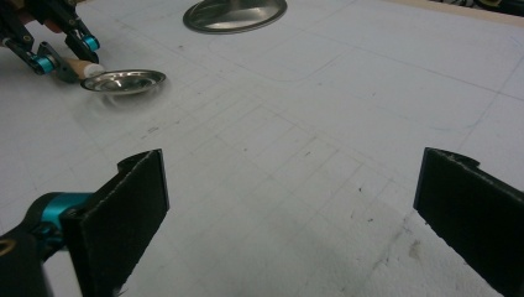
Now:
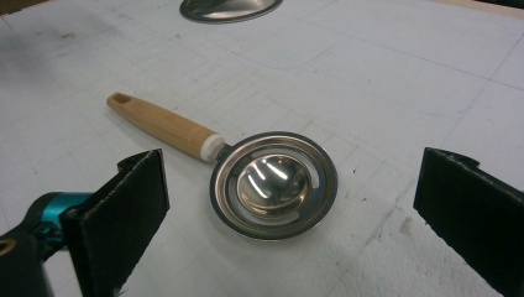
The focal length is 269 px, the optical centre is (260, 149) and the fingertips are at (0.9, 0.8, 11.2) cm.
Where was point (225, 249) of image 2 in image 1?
[226, 273]
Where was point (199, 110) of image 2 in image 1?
[202, 124]
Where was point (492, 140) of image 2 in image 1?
[503, 156]
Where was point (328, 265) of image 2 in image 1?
[333, 291]
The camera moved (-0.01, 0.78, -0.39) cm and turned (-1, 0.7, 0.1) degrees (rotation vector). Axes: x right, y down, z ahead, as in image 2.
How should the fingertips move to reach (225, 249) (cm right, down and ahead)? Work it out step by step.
Match in image 1: (226, 273)
Lens distortion: small
With the camera's turn undone = (226, 273) rotated by (1, -0.7, -0.1) degrees = (223, 268)
Parallax in y = 268 − 249 = 19 px
Pixels from centre = 268 − 149 = 119 px
Depth = (focal length × move down − pixels from centre × move ahead) ÷ parallax = (269 × 0.78 − 119 × (-0.39)) ÷ 19 = (209.82 − (-46.41)) ÷ 19 = 256.23 ÷ 19 = 13.5 cm
Right of the camera = (x − centre x) × depth ÷ focal length = (225 − 260) × 13.5 ÷ 269 = -1.8 cm
Down from the camera = (y − centre y) × depth ÷ focal length = (249 − 149) × 13.5 ÷ 269 = 5.0 cm
Offset = (right, down, depth) − fingertips = (-1.8, 5.0, 13.5) − (0.9, 0.8, 11.2) = (-2.7, 4.2, 2.3) cm
Is that point where the fingertips would close? no
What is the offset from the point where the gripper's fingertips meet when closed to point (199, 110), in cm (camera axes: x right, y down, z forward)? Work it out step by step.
Match in image 1: (202, 124)
Lens distortion: small
With the camera's turn undone = (202, 124) rotated by (1, -0.7, -0.1) degrees = (198, 119)
Parallax in y = 119 − 110 = 9 px, too small to triangulate
Depth ≈ 22.2 cm
Right of the camera = (x − centre x) × depth ÷ focal length = (199 − 260) × 22.2 ÷ 269 = -5.0 cm
Down from the camera = (y − centre y) × depth ÷ focal length = (110 − 149) × 22.2 ÷ 269 = -3.2 cm
Offset = (right, down, depth) − fingertips = (-5.0, -3.2, 22.2) − (0.9, 0.8, 11.2) = (-5.9, -4.0, 11.0) cm
Is that point where the fingertips would close? no
